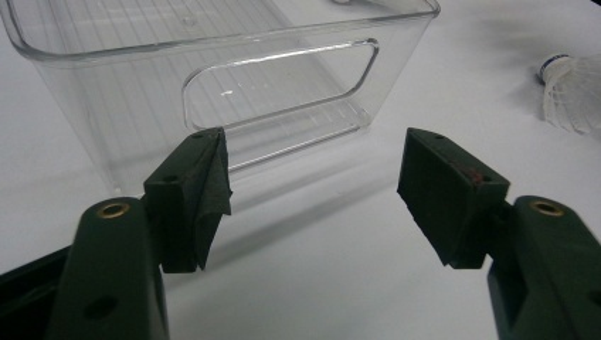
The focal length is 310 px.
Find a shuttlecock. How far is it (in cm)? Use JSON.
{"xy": [574, 91], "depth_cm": 26.6}
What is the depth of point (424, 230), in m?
0.098
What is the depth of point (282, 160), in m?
0.171
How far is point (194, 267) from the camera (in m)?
0.078
